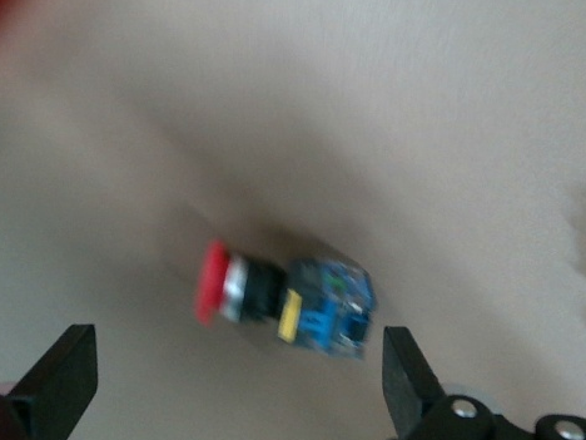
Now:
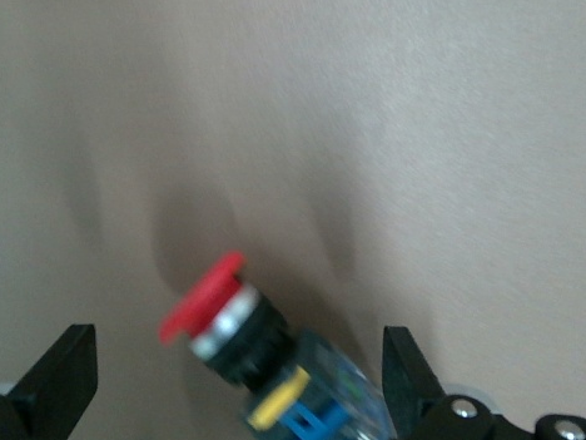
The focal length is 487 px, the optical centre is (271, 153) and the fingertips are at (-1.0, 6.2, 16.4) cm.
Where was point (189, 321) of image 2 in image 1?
[209, 301]
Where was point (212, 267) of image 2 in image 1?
[203, 259]
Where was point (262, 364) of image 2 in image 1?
[270, 300]
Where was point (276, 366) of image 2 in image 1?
[278, 297]
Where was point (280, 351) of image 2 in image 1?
[275, 286]
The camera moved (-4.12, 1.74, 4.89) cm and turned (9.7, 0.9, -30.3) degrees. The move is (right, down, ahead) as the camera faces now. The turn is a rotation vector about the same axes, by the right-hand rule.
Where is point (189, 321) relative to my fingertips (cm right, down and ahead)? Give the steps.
Same point in image 1: (209, 301)
Lens distortion: small
With the camera's turn undone = (209, 301) rotated by (-9.7, -0.9, 30.3) degrees = (105, 335)
Shift in x = 105 − 189 = -84 px
Pixels from centre = 105 − 271 = -166 px
Depth = (focal length × move right − pixels from centre × move ahead) / shift = (487 × (-4.12) − (-166) × 4.89) / (-84) = (-2006.44 − (-811.74)) / (-84) = -1194.7 / (-84) = 14.2 cm
Right of the camera = (x − centre x) × depth / focal length = (189 − 271) × 14.2 / 487 = -2.4 cm
Down from the camera = (y − centre y) × depth / focal length = (321 − 153) × 14.2 / 487 = 4.9 cm
From the fingertips = (right, down, depth) − fingertips = (-2.4, 4.9, 14.2) − (-1.0, 6.2, 16.4) = (-1.4, -1.3, -2.2) cm
If I closed now, would that point be between the fingertips? maybe
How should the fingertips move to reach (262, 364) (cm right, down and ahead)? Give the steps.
Same point in image 1: (270, 300)
Lens distortion: small
With the camera's turn undone = (270, 300) rotated by (-9.7, -0.9, 30.3) degrees = (161, 367)
Shift in x = 161 − 262 = -101 px
Pixels from centre = 161 − 271 = -110 px
Depth = (focal length × move right − pixels from centre × move ahead) / shift = (487 × (-4.12) − (-110) × 4.89) / (-101) = (-2006.44 − (-537.9)) / (-101) = -1468.54 / (-101) = 14.5 cm
Right of the camera = (x − centre x) × depth / focal length = (262 − 271) × 14.5 / 487 = -0.3 cm
Down from the camera = (y − centre y) × depth / focal length = (364 − 153) × 14.5 / 487 = 6.3 cm
From the fingertips = (right, down, depth) − fingertips = (-0.3, 6.3, 14.5) − (-1.0, 6.2, 16.4) = (0.7, 0.1, -1.9) cm
If I closed now, would that point be between the fingertips? yes
